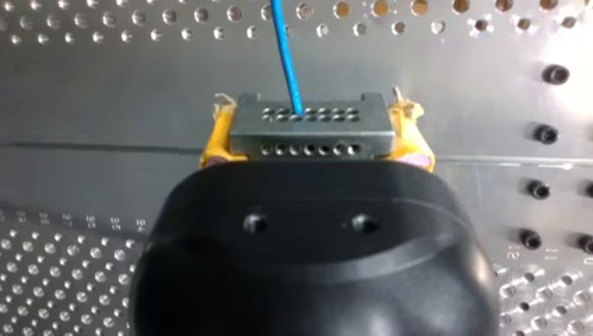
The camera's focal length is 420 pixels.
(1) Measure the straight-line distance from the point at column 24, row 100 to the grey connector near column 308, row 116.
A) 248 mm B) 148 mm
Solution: A) 248 mm
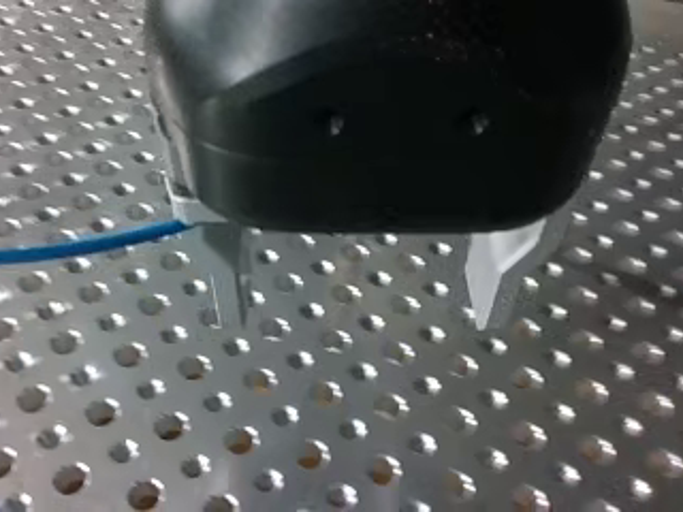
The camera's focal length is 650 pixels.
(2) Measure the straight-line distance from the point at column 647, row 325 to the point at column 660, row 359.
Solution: 14 mm
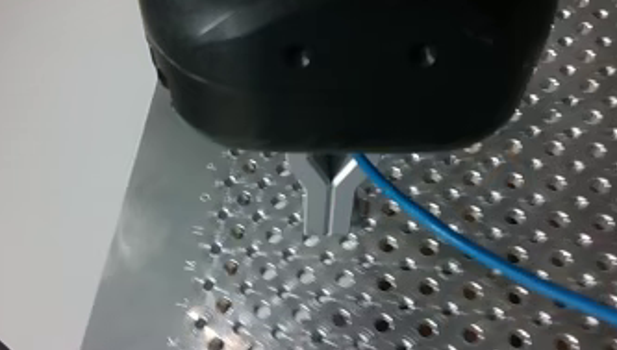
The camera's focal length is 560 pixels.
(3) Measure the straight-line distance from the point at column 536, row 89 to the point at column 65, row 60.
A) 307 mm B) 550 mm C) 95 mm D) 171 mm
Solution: A) 307 mm
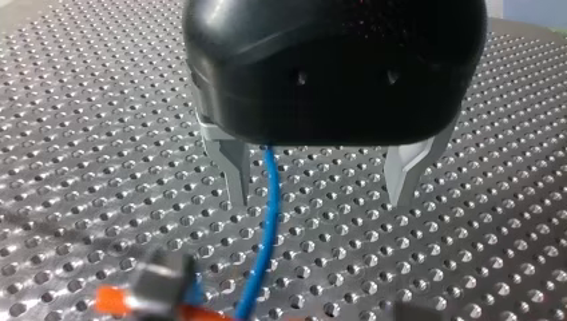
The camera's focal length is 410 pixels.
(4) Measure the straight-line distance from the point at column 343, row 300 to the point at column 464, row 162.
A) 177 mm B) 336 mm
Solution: A) 177 mm
